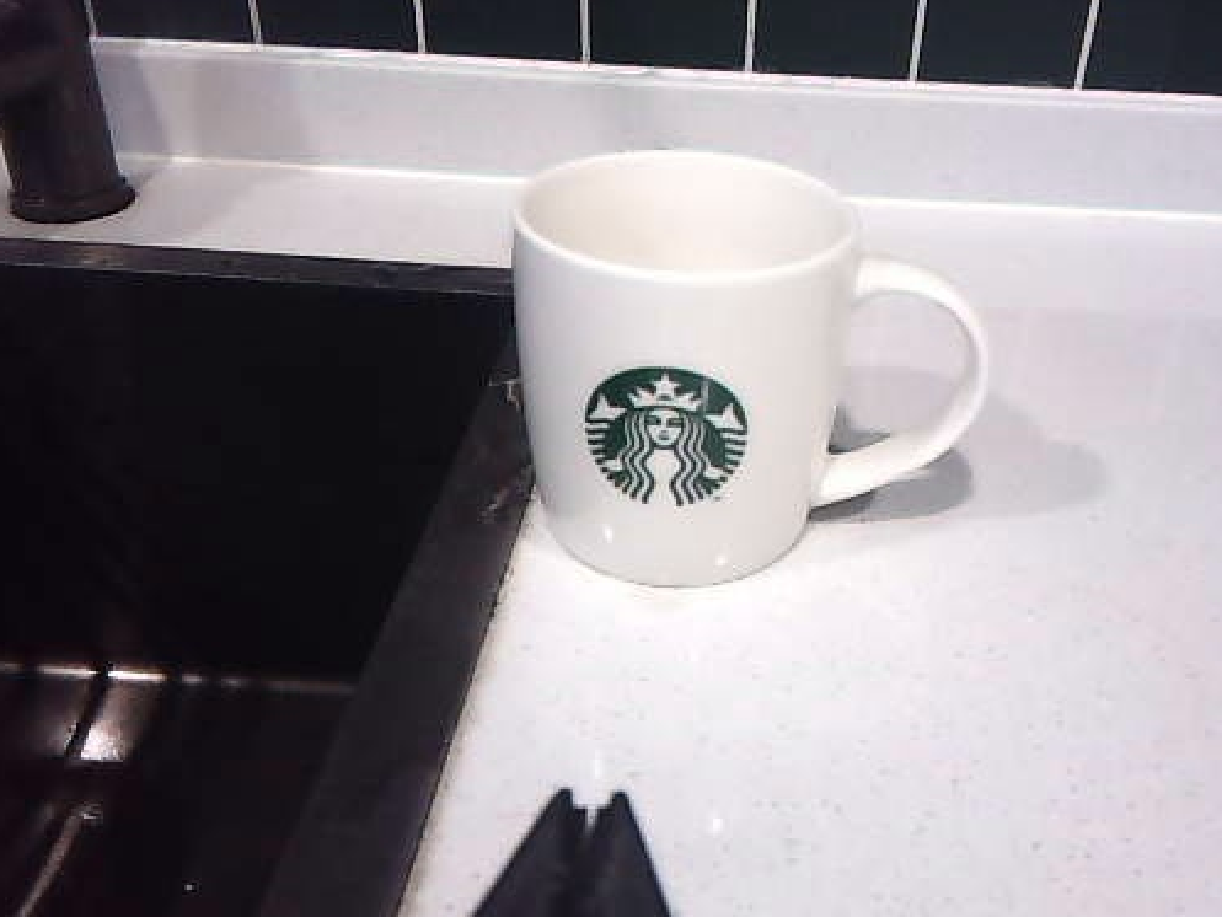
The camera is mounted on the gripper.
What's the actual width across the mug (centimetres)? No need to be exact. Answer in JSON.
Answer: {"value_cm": 12}
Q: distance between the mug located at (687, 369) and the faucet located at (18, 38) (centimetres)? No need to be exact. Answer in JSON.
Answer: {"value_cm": 35}
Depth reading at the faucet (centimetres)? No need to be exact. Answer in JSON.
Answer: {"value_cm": 44}
